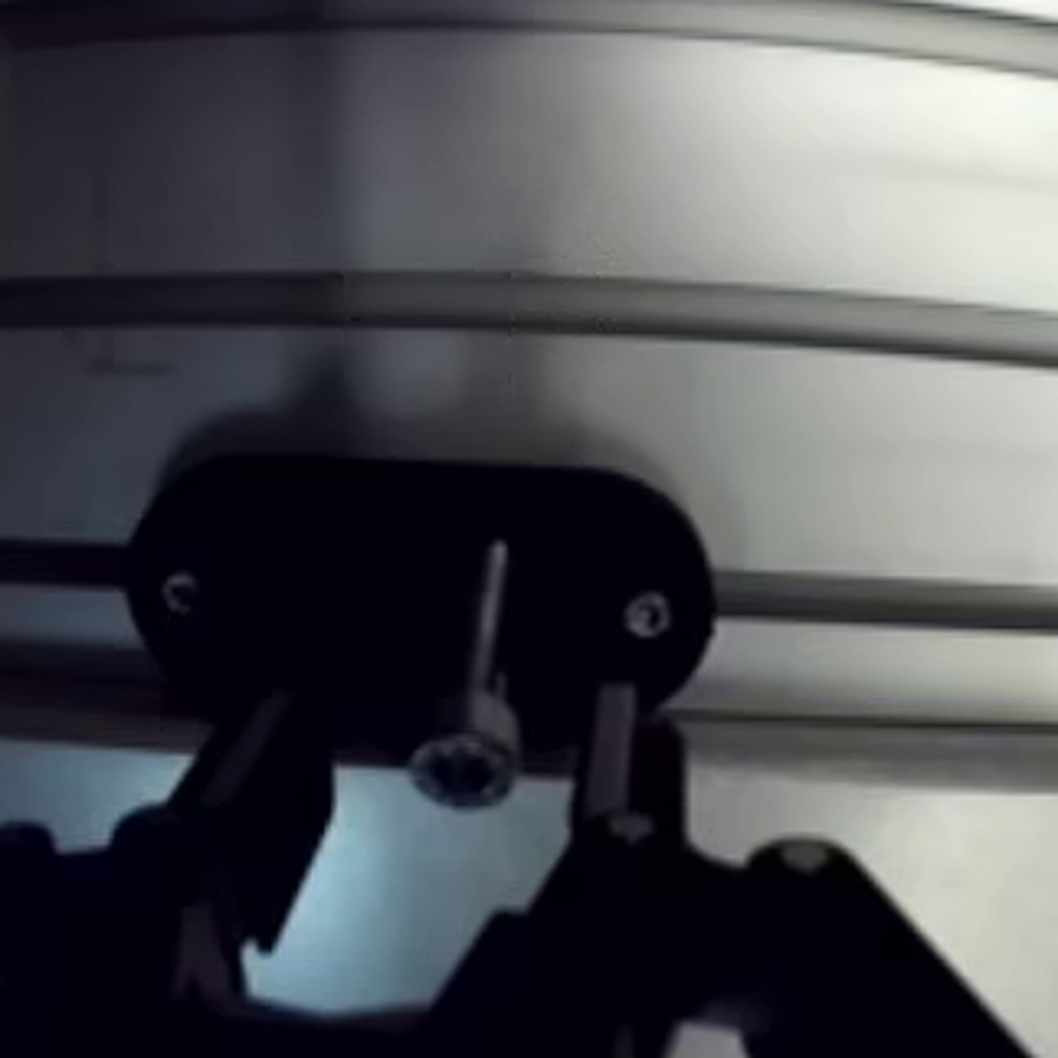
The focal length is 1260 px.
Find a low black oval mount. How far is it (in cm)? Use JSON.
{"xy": [306, 561], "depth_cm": 20.8}
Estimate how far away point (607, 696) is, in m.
0.168
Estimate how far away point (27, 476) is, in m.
0.208
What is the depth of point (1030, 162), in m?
0.191
